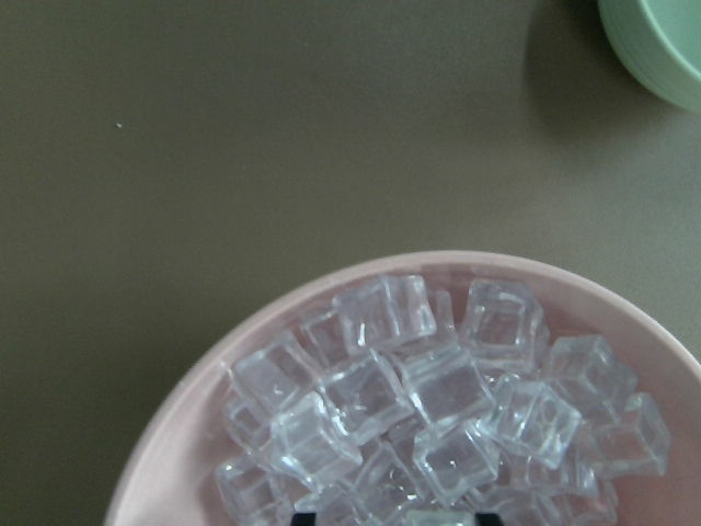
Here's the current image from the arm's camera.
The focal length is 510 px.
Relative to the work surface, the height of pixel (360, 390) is 6.0cm.
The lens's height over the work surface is 24.0cm.
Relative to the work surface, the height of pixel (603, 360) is 6.3cm.
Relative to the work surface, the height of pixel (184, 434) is 6.1cm.
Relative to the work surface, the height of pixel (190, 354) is 0.0cm.
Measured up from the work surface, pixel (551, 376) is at 6.2cm.
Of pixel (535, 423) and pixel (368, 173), pixel (535, 423) is higher.
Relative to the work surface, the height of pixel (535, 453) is 6.4cm.
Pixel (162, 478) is 6.6cm above the work surface.
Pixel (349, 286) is 6.5cm above the work surface.
